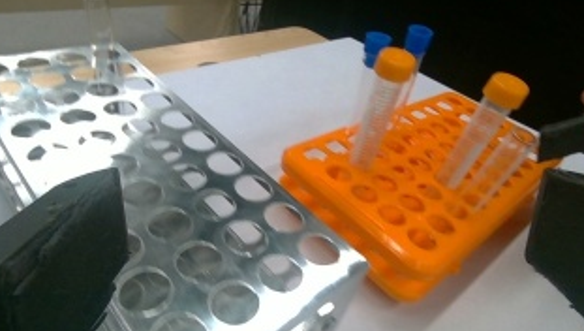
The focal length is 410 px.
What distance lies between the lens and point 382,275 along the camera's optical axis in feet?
0.80

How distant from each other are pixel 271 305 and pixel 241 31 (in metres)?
1.89

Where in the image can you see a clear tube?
[100, 29]

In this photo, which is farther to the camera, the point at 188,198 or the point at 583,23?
the point at 583,23

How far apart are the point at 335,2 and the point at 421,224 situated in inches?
52.34

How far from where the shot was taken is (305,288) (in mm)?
160

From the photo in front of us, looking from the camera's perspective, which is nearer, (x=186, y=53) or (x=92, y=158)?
(x=92, y=158)

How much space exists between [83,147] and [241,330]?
122mm

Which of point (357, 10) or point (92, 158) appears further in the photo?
point (357, 10)

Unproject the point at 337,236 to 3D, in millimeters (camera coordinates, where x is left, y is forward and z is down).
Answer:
(-21, 189, 33)

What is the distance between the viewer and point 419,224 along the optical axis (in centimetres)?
24.7

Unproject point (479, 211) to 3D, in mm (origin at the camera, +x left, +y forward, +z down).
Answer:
(-123, 269, 30)

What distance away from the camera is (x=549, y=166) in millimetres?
347

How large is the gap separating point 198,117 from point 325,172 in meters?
0.09

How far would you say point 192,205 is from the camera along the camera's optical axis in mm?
182

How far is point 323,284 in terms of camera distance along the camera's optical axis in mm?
164

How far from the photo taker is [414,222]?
0.25 m

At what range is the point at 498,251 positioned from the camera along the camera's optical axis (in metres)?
0.32
